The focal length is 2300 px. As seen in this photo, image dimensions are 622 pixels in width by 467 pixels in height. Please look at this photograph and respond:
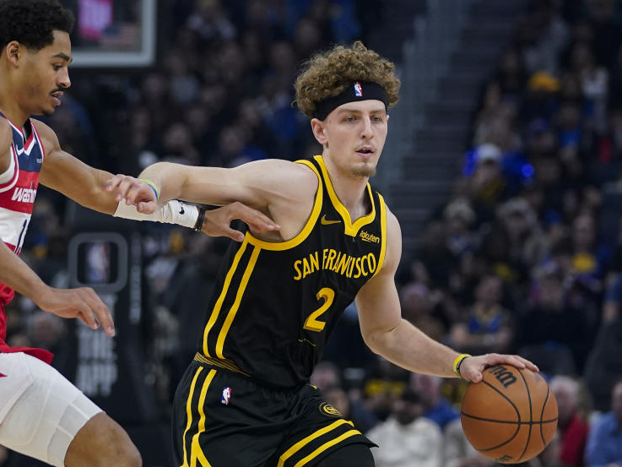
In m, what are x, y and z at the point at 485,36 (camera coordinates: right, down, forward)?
(2.44, -2.75, 32.08)

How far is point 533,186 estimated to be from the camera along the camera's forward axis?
24.8m

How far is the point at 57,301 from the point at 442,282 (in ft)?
54.0

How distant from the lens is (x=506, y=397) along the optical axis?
9.47m

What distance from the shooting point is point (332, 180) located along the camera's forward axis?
30.6 ft

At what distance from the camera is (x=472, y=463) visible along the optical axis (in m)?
17.3

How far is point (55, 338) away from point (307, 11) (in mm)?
12631

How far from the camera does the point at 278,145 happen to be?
95.9 ft

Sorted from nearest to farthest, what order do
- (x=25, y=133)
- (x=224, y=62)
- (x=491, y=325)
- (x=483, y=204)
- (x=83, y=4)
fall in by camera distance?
(x=25, y=133)
(x=83, y=4)
(x=491, y=325)
(x=483, y=204)
(x=224, y=62)

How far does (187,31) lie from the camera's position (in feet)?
108

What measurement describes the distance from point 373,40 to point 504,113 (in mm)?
6357

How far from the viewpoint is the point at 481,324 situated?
21.5 metres

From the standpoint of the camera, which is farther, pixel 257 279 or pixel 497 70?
pixel 497 70

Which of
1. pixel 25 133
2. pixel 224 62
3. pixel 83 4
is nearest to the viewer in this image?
pixel 25 133

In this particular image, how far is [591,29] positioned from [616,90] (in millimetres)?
1521

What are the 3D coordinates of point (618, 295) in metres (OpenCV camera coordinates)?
(2.86, 0.57, 21.39)

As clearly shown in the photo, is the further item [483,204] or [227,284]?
[483,204]

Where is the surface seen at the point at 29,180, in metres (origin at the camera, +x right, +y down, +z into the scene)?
(-1.03, -0.19, 8.35)

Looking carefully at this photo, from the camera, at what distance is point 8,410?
7980 millimetres

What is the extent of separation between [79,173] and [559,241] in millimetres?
14170

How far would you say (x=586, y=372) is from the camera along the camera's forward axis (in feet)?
67.9

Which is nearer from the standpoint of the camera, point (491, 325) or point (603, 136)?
point (491, 325)

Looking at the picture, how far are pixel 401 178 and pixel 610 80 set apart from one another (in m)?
3.58
